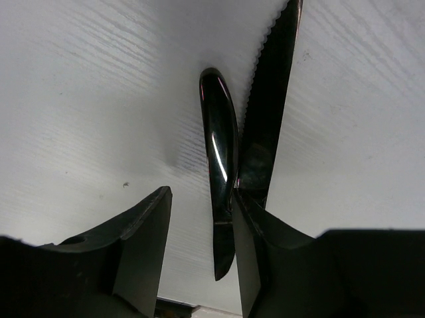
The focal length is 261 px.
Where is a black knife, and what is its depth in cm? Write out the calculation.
Position in the image: (272, 99)
Edge pixels: (249, 97), (284, 104)
Size in the image = sqrt((284 - 249)^2 + (104 - 97)^2) = 36 px
Actual size ≈ 1.7 cm
Depth = focal length * actual size / size in the image = 261 * 1.7 / 36 = 12.3 cm
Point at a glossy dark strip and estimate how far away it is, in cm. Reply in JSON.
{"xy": [219, 152], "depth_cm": 13.5}
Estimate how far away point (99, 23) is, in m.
0.101
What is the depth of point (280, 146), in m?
0.142
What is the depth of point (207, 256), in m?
0.231
